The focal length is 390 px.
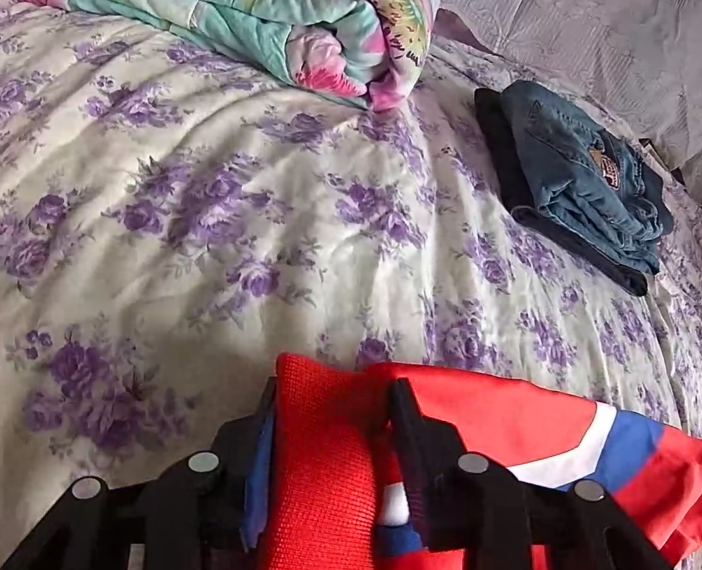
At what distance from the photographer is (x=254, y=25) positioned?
9.39 inches

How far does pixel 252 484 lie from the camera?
71 mm

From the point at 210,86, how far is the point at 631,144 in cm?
68.0

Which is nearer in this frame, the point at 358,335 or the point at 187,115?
the point at 358,335

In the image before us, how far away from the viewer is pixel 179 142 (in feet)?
0.596

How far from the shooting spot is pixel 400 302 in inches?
7.16

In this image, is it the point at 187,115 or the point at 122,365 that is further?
the point at 187,115

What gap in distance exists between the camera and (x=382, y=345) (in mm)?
160

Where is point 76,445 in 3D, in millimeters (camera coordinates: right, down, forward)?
(-83, 49, 91)

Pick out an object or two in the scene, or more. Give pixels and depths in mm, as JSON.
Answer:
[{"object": "red pants", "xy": [500, 423], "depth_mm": 143}, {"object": "bed", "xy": [149, 206], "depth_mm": 153}]

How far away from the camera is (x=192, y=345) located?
126mm

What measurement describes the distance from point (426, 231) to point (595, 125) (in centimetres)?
32.7

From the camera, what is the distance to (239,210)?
169mm

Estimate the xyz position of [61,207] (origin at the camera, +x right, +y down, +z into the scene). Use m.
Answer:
(-0.123, -0.034, 0.131)

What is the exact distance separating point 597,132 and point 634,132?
339 millimetres

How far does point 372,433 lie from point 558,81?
0.687 metres

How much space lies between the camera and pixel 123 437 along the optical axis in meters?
0.100

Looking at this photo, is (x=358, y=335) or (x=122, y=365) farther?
(x=358, y=335)
